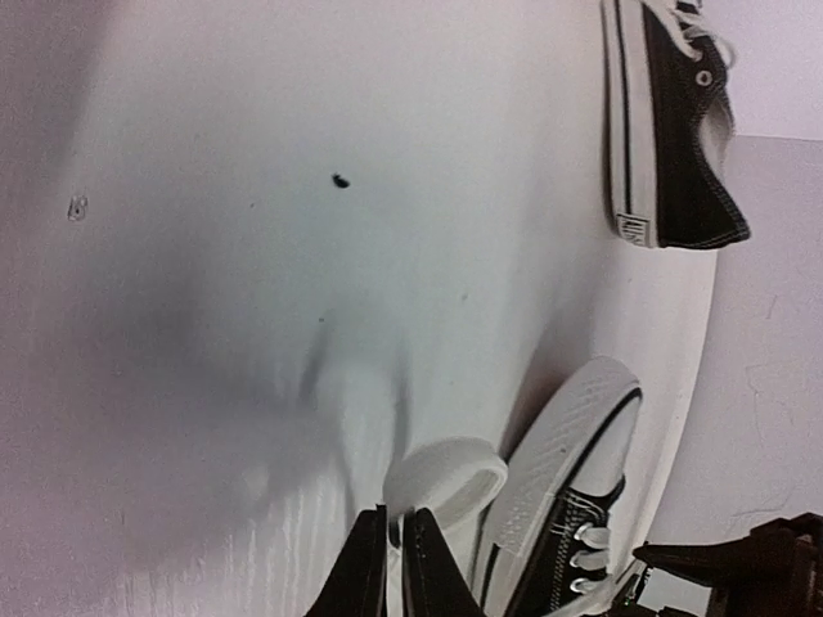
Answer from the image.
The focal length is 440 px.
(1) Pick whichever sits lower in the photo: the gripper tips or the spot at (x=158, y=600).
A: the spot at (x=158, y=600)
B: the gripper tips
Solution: A
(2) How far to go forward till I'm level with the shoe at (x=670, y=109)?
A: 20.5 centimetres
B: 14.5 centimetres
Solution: B
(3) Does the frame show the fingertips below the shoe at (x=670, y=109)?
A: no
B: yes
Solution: B
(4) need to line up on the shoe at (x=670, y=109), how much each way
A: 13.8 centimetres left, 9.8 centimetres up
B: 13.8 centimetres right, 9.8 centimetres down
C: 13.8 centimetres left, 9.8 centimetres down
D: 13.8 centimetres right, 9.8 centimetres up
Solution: D
